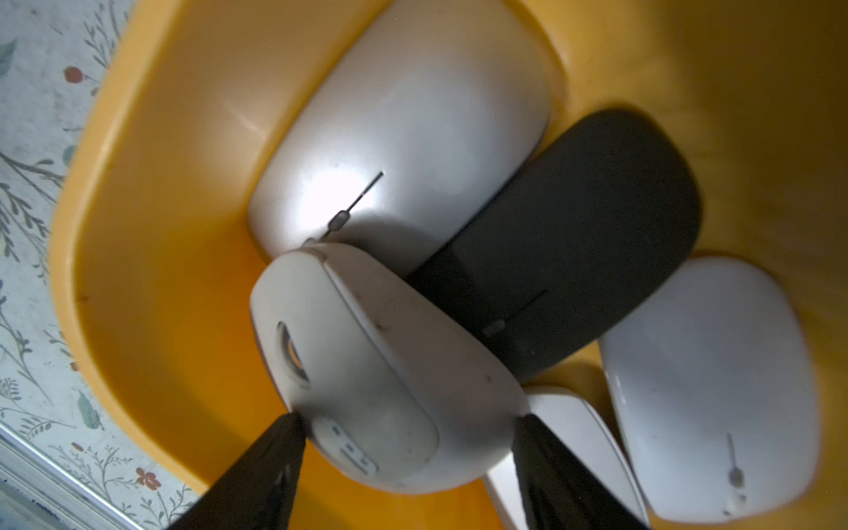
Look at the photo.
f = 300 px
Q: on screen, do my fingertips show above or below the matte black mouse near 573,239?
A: below
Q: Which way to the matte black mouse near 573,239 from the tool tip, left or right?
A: right
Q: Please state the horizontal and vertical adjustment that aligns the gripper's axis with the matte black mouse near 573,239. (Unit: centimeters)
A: right 4.9 cm; up 5.2 cm
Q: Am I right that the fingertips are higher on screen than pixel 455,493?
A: yes
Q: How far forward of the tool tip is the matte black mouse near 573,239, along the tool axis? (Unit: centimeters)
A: 2.4 cm
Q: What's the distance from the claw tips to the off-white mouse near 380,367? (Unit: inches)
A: 1.2 in
